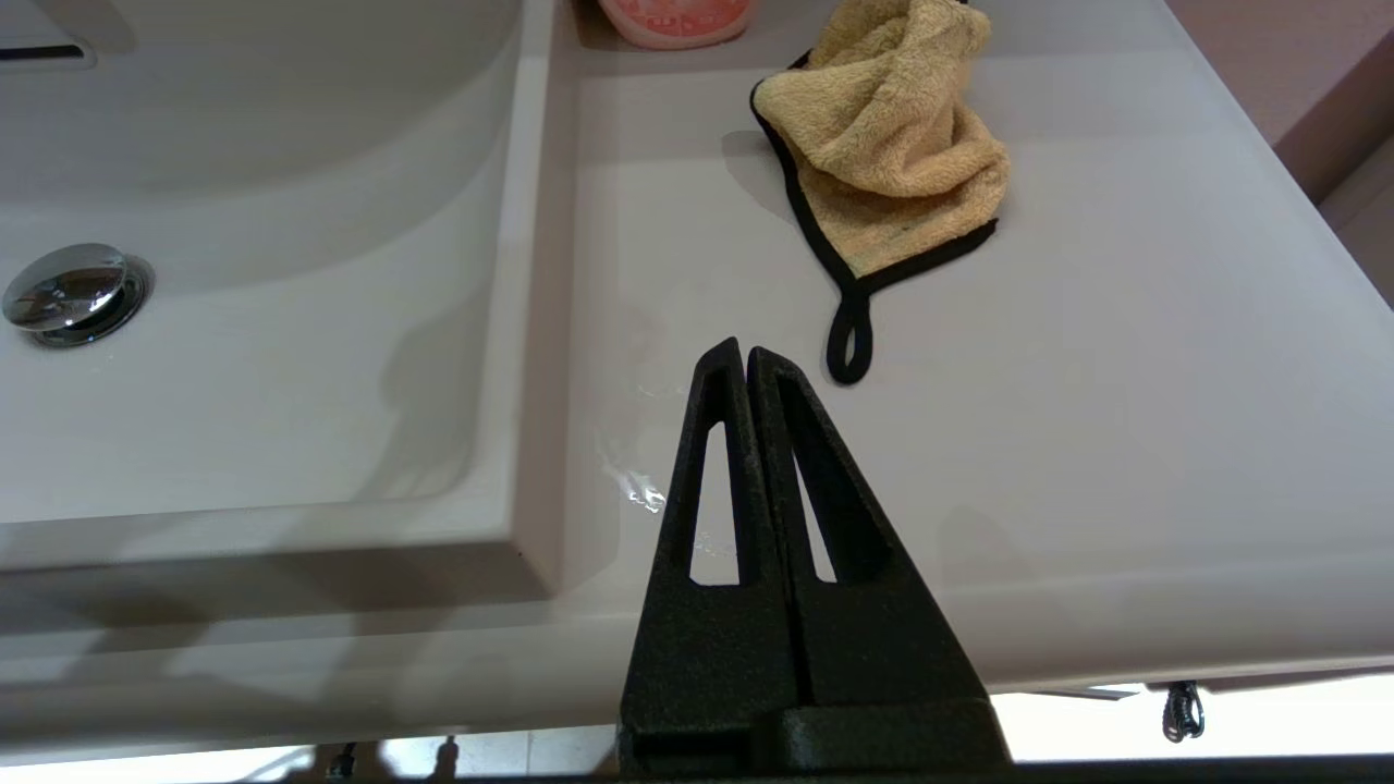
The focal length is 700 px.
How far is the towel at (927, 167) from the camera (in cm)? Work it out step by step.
Real size ≈ 10.4 cm
Opposite edges: (793, 207), (1004, 145)
Size in the image = √((1004 - 793)² + (207 - 145)²) = 220 px
Distance from the camera = focal length · real size / size in the image = 700 · 10.4 / 220 = 33.1 cm
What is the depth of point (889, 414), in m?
0.295
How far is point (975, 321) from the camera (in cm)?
31.8
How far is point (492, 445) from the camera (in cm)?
22.9
